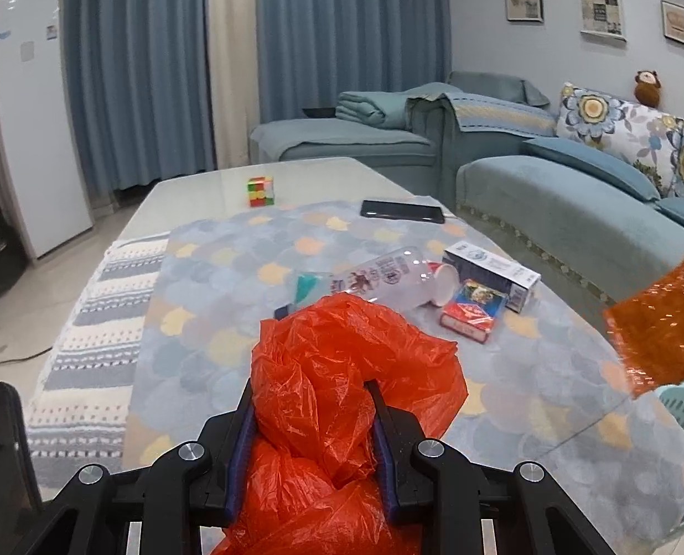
dist the point at (180, 62) to the point at (139, 234) in m? -> 1.7
Give the 3D distance separating the point at (569, 470) and the point at (459, 45). (in m) -> 2.9
Figure out whether the point at (569, 470) or the point at (469, 171) is nearer the camera. -> point at (569, 470)
What's the distance between the point at (428, 35) and the point at (553, 162) in m? -> 1.7
Quick one: how much further out is the point at (459, 45) than the point at (553, 162) in m? -> 1.0
Which is closer to the camera if you compare the point at (139, 234) and the point at (428, 35)? -> point at (139, 234)
Is the point at (180, 62) in excess of 1m from the lens? -> Yes.
